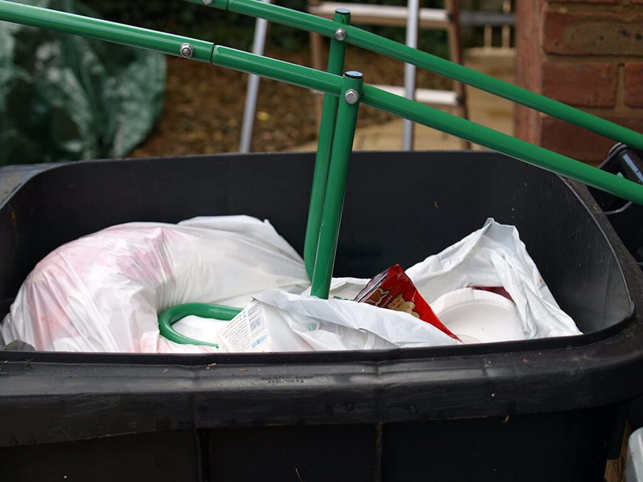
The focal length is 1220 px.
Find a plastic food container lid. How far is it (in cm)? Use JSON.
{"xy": [479, 316], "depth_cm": 135.6}
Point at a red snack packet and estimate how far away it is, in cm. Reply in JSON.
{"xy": [399, 296], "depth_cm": 125.8}
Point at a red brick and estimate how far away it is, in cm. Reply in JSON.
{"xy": [581, 83], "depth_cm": 165.8}
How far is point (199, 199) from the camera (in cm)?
152.1
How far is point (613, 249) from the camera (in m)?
1.22
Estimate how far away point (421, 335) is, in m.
1.17
